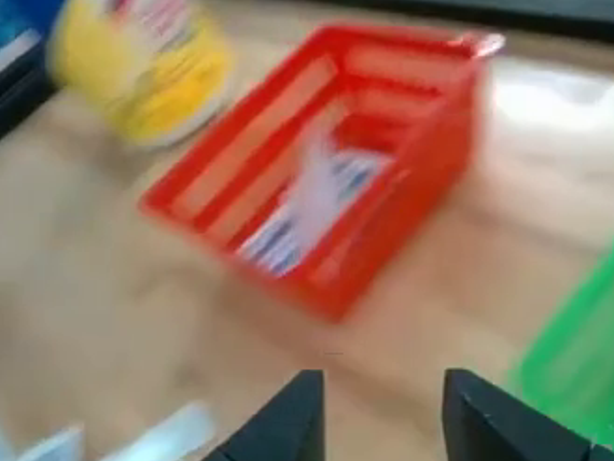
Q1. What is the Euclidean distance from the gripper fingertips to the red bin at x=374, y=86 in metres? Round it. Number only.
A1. 0.27

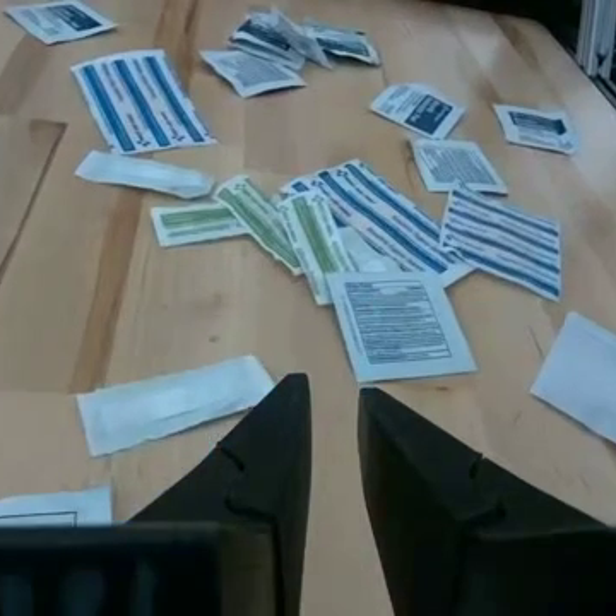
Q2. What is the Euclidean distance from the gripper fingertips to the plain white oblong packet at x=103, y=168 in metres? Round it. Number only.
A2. 0.19

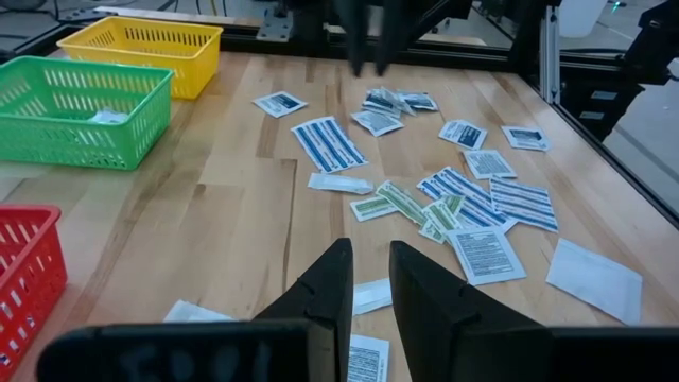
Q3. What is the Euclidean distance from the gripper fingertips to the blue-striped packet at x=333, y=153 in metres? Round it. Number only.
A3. 0.26

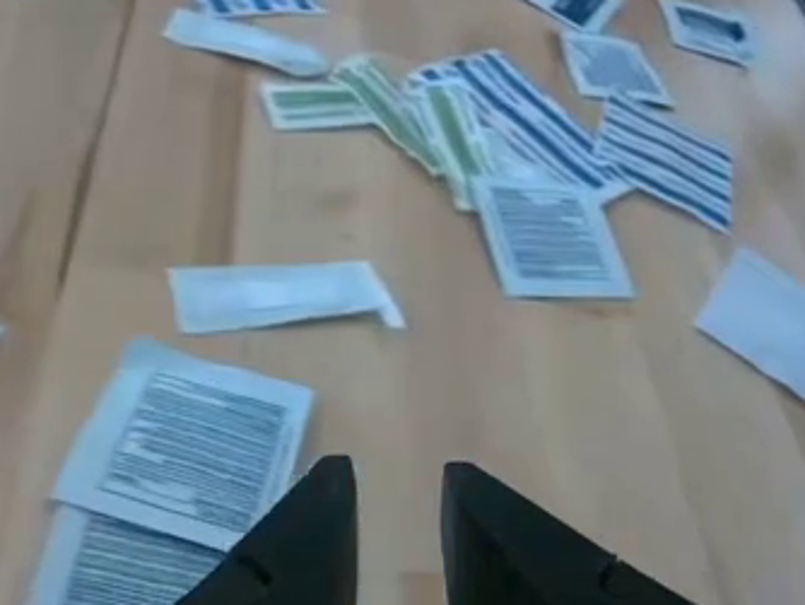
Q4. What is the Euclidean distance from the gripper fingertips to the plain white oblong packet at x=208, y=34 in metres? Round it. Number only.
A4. 0.23

